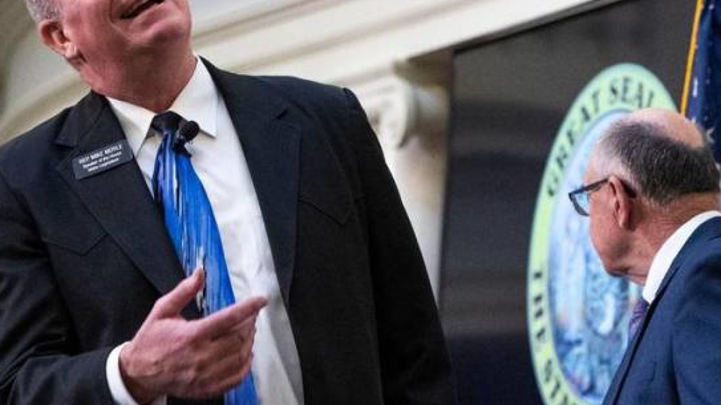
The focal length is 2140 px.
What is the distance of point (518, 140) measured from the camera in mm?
8267

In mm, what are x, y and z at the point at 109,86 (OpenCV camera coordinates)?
(-348, -160, 2971)

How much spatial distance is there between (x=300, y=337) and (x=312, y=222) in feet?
0.58

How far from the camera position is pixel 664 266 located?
3807 mm

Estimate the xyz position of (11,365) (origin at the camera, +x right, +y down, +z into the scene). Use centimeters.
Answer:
(-45, 21, 279)

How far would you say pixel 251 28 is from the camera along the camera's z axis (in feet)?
32.1

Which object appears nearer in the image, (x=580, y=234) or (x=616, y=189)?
(x=616, y=189)

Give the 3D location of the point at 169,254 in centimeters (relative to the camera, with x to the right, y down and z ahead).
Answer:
(-25, 7, 283)

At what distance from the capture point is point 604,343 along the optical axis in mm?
7417

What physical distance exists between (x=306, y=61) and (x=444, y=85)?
72cm

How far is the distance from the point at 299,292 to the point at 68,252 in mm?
312

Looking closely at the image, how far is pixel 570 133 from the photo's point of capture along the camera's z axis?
789 cm

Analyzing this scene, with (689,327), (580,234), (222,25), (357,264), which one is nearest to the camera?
(357,264)

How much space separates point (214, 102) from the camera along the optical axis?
300cm

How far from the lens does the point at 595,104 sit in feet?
25.4

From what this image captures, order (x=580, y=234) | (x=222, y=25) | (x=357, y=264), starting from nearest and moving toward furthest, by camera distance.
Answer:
(x=357, y=264)
(x=580, y=234)
(x=222, y=25)

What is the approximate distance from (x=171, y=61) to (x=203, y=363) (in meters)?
0.58

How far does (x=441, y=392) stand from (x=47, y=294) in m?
0.57

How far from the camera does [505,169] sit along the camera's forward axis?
8.32 meters

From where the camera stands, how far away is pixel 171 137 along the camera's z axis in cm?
292

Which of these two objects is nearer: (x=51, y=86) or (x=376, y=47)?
(x=376, y=47)

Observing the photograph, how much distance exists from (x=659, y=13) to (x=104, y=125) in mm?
4672
